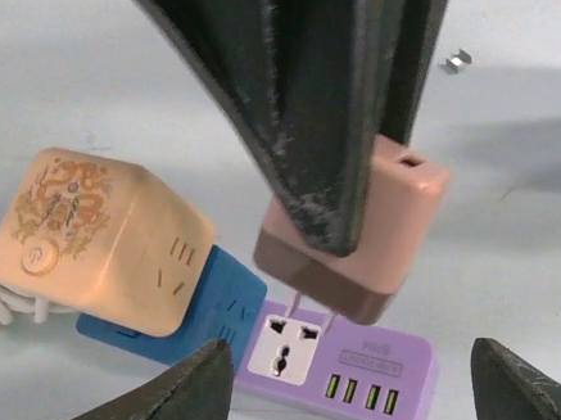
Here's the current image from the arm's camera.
Distance of the small round button from the gripper fingertips? -> 4.9 in
Work out how far the gripper fingertips are from the purple power strip. -> 5.4 in
Tell me whether the plug located at (102, 243) sits left of the fingers. -> yes
How far in the gripper's pointing direction does the plug located at (102, 243) lie beyond the fingertips? -> 2.1 in
